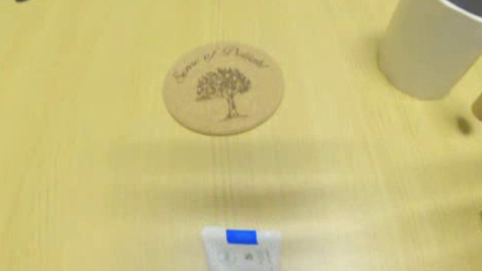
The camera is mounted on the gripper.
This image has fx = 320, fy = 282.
(1) Suppose the wrist-camera picture is spun 180 degrees. Of the white toothpaste tube or the white cup, which ends up closer to the image's bottom?
[A] the white toothpaste tube
[B] the white cup
Solution: [B]
(2) Between the claim that the white toothpaste tube is further left than the white cup and the claim that the white cup is further left than the white toothpaste tube, which is correct, the second claim or the first claim?
[A] the second claim
[B] the first claim
Solution: [B]
(3) If something were placed exactly halfway between the white cup and the white toothpaste tube, would it appear to the right of the white cup?
[A] no
[B] yes
Solution: [A]
